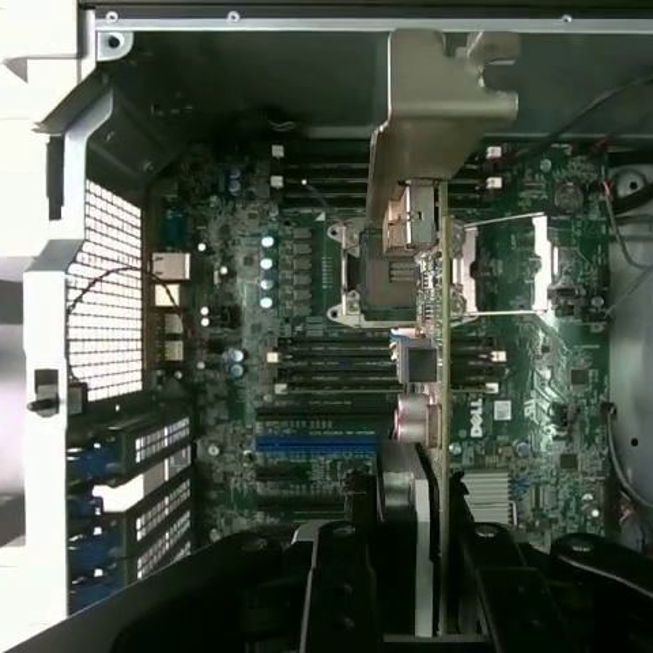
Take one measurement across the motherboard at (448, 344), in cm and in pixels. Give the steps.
Actual size ≈ 30.3 cm
Edges: (158, 337), (607, 348)
Apparent size = sqrt((607 - 158)^2 + (348 - 337)^2) = 449 px
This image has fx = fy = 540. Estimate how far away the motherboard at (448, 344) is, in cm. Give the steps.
Distance = focal length * actual size / apparent size = 540 * 30.3 / 449 = 36.4 cm
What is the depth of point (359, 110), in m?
0.328
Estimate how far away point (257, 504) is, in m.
0.365
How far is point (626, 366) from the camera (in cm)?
38.1
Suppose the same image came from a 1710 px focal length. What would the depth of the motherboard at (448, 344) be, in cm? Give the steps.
Distance = focal length * actual size / apparent size = 1710 * 30.3 / 449 = 115.4 cm
